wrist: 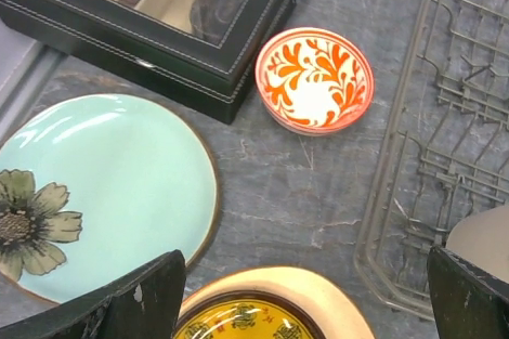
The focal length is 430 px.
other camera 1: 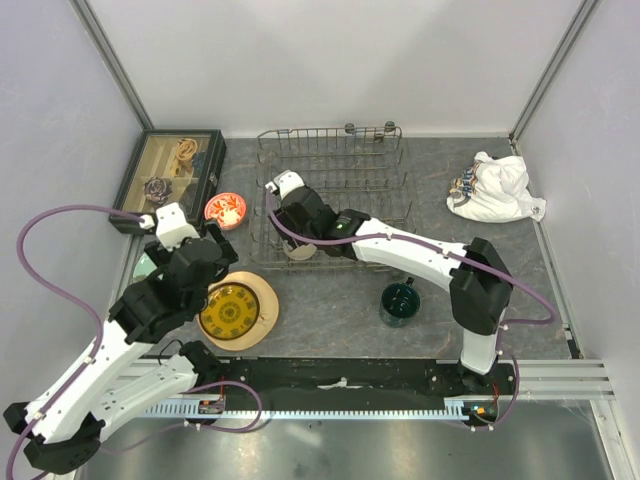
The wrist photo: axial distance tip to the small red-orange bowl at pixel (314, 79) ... 31.2 cm
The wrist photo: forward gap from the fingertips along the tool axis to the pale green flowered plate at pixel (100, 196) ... 17.3 cm
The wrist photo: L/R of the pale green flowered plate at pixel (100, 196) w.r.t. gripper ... Left
